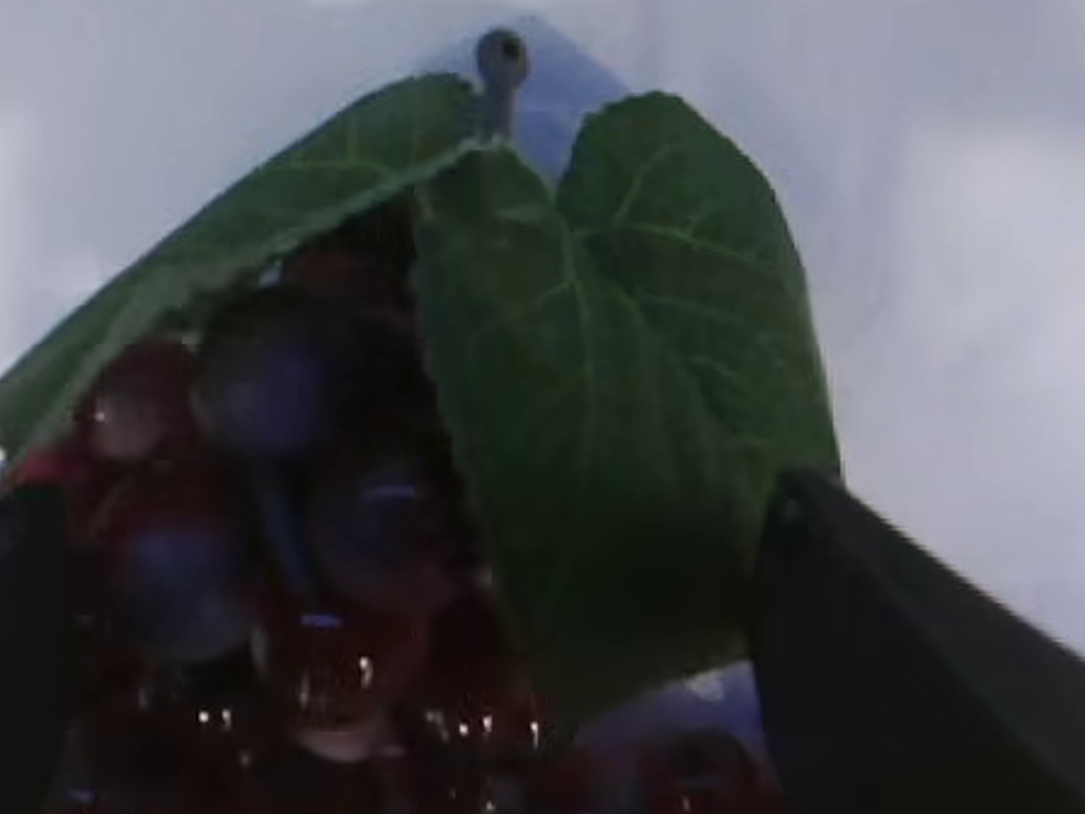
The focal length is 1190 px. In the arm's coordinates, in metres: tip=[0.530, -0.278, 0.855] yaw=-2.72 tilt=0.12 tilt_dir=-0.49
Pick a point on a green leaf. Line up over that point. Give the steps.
Green leaf: pixel (594, 463)
Going straight down, the gripper lands at: (407, 508)
Gap right in the image ≈ 0.018 m
Gap up in the image ≈ 0.011 m
Image right, in the arm's axes = (cos(yaw), sin(yaw)) = (cos(-2.72), sin(-2.72)) = (-0.912, -0.409)
Image up, in the arm's axes = (-sin(yaw), cos(yaw)) = (0.409, -0.912)
Move = gap right × image right + gap up × image up = 0.018 × (-0.912, -0.409) + 0.011 × (0.409, -0.912) = (-0.012, -0.017) m
New position = tip + move = (0.530, -0.278) + (-0.012, -0.017) = (0.518, -0.295) m
Length of the move = √((-0.012)² + (-0.017)²) = 0.021 m
Lined up already (within 0.02 m)? 0.021 ≥ 0.02, so no
